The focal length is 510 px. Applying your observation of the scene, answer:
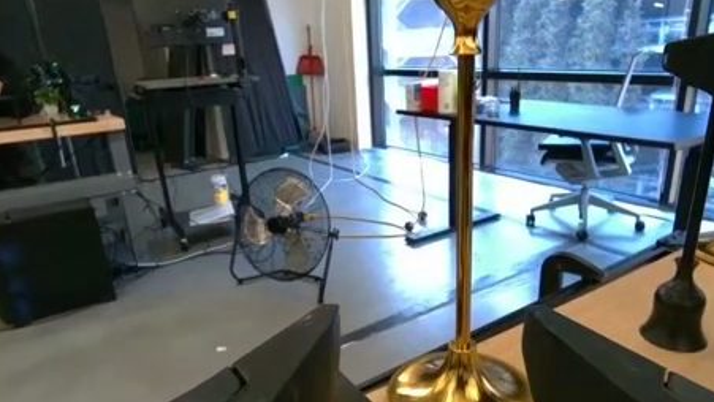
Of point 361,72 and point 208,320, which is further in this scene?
point 361,72

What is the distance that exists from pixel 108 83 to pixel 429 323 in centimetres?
231.5

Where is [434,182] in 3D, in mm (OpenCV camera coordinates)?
(630, -142, 4125)

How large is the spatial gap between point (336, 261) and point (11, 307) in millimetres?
1526

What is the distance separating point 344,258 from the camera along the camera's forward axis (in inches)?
113.81

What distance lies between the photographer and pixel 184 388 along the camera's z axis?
1839mm

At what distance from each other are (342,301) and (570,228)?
5.281ft

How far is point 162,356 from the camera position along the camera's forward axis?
2.041m

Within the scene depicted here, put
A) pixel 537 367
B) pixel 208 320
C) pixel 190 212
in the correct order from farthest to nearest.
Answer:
pixel 190 212 > pixel 208 320 > pixel 537 367

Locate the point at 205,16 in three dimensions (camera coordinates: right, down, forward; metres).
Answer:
(-0.828, -1.007, 2.925)

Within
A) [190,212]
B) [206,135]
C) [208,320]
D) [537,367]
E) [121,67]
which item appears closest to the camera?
[537,367]

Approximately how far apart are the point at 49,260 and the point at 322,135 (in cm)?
352.6

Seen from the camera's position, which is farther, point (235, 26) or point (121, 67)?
point (121, 67)

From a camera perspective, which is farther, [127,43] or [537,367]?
[127,43]

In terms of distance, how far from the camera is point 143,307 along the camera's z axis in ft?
8.046

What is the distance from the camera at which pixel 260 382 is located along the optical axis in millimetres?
69

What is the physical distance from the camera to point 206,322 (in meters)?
2.285

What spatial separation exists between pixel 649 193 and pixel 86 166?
3.312m

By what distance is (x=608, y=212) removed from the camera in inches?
130.53

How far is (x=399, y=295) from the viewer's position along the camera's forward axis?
7.974 ft

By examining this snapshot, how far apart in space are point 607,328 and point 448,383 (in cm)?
12.2

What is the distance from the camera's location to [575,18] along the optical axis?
3.570m

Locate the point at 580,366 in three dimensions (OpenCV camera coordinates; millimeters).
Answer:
(35, 26, 77)
